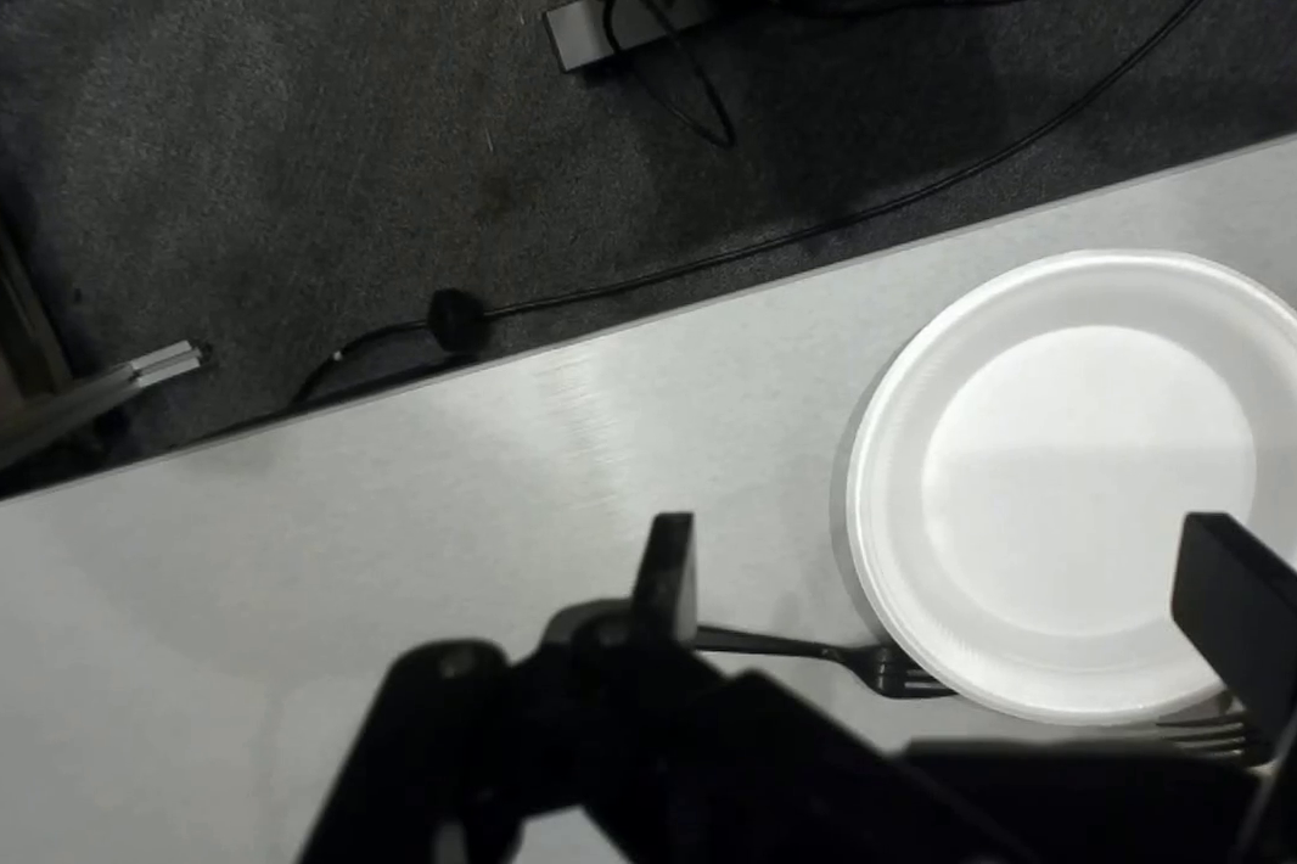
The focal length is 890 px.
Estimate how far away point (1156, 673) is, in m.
0.421
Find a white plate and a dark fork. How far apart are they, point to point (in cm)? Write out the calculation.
White plate: pixel (1115, 397), depth ~ 41.5 cm
Dark fork: pixel (893, 677), depth ~ 45.3 cm
Offset across the image ~ 17.1 cm
Depth offset = 45.3 - 41.5 = 3.8 cm
Distance = sqrt(offset across the image**2 + depth offset**2) = sqrt(17.1**2 + 3.8**2) = 17.5 cm
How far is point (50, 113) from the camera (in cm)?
117.1
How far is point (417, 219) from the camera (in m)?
1.199
